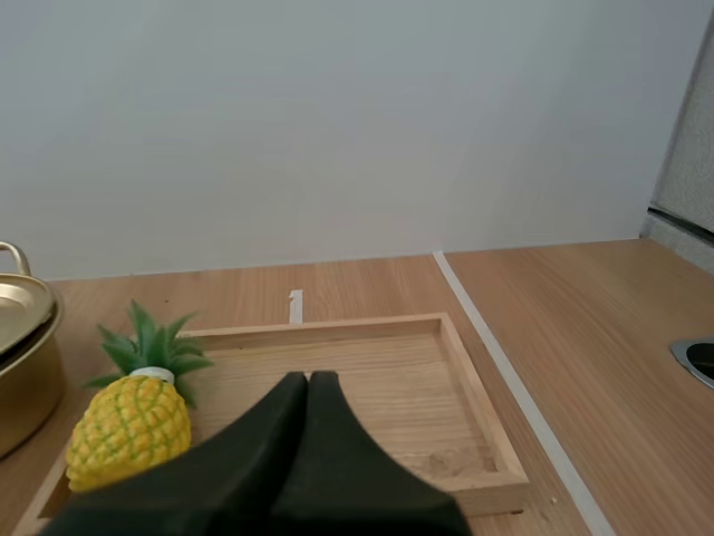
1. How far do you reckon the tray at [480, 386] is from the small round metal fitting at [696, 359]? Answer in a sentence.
The estimated distance from the small round metal fitting at [696, 359] to the tray at [480, 386] is 18.9 cm.
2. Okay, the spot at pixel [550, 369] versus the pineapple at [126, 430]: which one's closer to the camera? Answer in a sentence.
From the camera's viewpoint, the closer of the spot at pixel [550, 369] and the pineapple at [126, 430] is the pineapple at [126, 430].
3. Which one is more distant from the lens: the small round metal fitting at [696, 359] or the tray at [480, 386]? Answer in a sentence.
Of the small round metal fitting at [696, 359] and the tray at [480, 386], the one sitting further away is the small round metal fitting.
